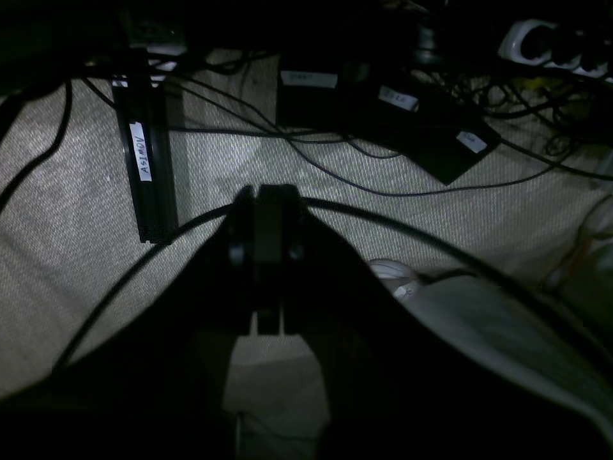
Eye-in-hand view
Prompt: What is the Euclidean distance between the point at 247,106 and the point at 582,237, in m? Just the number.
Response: 0.68

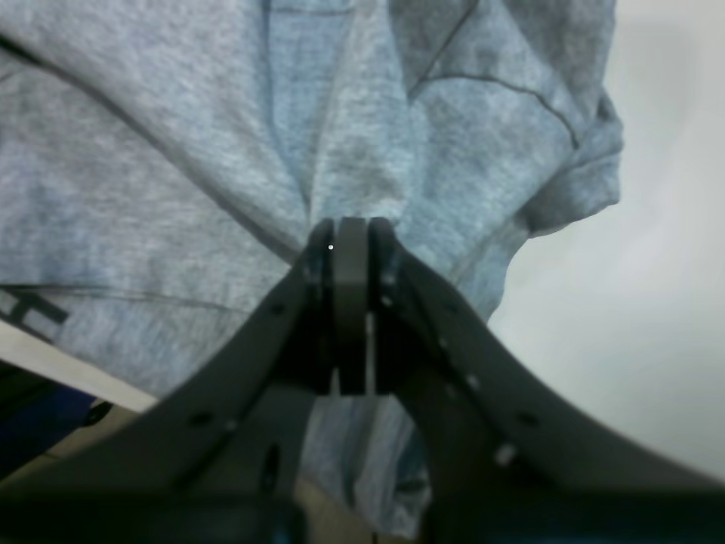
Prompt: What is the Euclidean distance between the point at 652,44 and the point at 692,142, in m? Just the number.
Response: 0.04

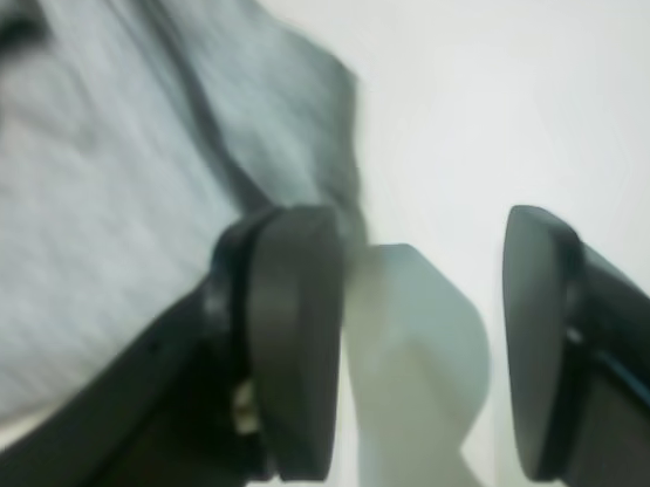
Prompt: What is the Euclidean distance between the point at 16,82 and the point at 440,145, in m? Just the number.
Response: 0.10

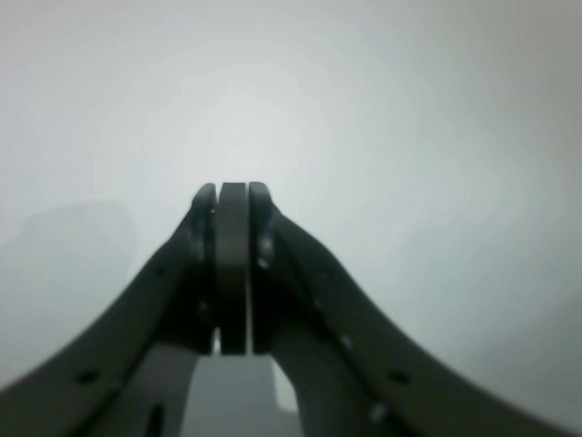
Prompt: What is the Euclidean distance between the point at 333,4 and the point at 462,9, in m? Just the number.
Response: 0.06

